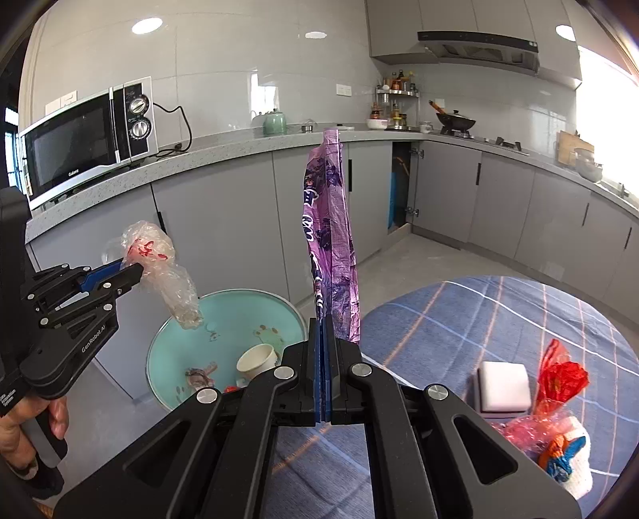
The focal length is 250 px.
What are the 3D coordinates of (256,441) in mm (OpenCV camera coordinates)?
(-15, 45, 48)

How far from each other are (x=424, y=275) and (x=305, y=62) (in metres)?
1.568

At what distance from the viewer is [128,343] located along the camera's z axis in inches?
22.57

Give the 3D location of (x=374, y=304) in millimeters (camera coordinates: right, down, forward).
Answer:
(293, 211, 1191)

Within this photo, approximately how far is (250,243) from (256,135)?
776 millimetres

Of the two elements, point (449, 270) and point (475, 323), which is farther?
point (449, 270)

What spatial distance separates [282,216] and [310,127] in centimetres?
75.0

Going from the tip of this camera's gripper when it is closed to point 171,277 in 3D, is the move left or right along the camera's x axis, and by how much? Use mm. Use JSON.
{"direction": "left", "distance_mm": 120}

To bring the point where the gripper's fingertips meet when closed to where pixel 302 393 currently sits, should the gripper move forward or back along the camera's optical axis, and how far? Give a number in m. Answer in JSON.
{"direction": "back", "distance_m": 0.056}

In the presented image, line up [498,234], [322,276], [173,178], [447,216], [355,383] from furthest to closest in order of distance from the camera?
1. [447,216]
2. [498,234]
3. [173,178]
4. [322,276]
5. [355,383]

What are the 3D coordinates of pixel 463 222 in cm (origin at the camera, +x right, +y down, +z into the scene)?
(103.2, -27.6, 149.5)

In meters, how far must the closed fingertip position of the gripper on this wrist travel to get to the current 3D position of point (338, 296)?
0.024

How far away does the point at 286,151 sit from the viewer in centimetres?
77.2

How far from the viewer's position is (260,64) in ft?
3.442

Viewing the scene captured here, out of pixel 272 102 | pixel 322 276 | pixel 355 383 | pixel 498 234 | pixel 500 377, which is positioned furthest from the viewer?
pixel 498 234

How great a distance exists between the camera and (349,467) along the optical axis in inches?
5.44

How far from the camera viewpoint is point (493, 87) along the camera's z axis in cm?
121.1

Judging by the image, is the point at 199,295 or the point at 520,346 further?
the point at 199,295

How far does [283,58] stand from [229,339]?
155.6 cm

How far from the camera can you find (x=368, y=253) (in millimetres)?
1438

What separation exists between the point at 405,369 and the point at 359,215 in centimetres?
106.7

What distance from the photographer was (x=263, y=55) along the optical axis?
1.029 metres

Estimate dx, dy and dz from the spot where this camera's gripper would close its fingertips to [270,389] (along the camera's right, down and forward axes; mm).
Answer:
(-16, 4, -60)

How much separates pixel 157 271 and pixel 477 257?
1.835m

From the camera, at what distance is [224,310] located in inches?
14.72

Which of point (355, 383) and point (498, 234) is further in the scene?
point (498, 234)

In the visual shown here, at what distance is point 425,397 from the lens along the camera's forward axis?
63 mm
